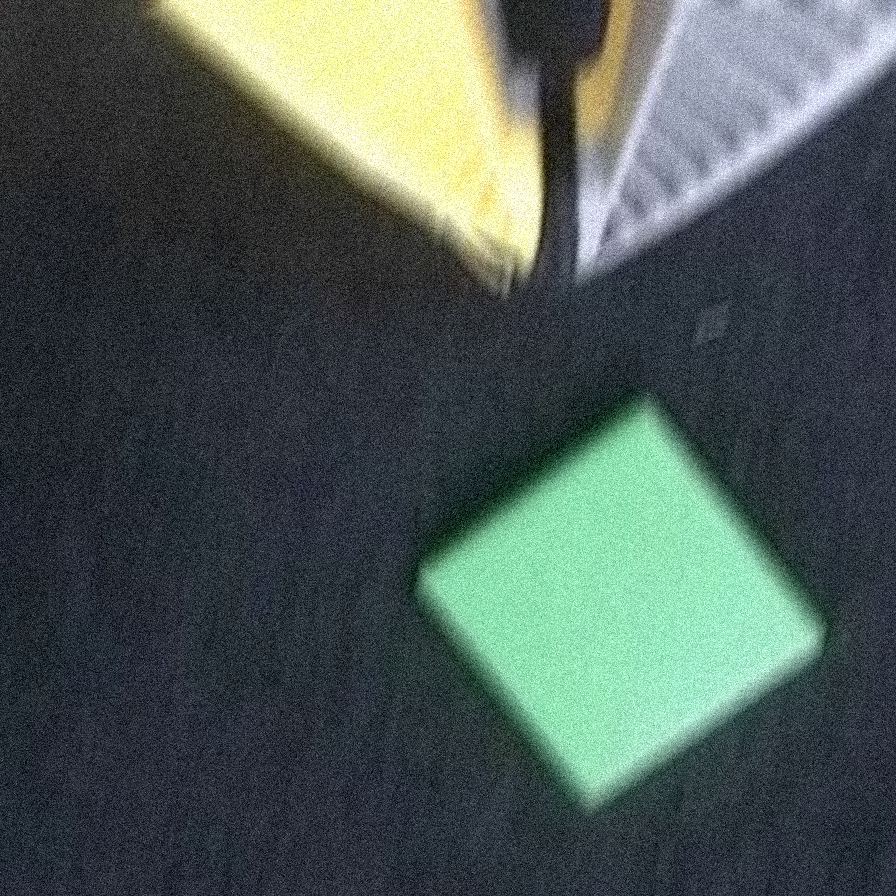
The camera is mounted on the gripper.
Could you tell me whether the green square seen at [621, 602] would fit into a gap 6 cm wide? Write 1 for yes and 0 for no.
1
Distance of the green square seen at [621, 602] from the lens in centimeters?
Roughly 14.4 cm.
